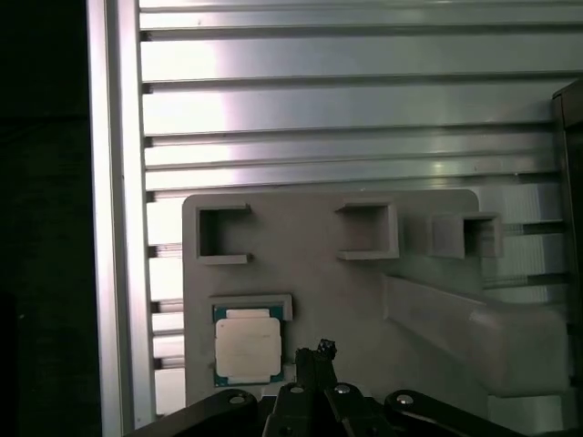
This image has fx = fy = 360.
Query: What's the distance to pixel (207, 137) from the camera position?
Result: 10.4 inches
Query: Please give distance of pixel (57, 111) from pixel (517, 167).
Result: 45.6 inches
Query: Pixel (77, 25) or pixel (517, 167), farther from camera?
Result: pixel (77, 25)
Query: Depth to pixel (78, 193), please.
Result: 40.7 inches
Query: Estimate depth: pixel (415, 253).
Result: 10.4 inches
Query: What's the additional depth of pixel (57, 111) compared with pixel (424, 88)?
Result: 29.4 inches
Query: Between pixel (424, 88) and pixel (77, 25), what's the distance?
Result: 45.1 inches
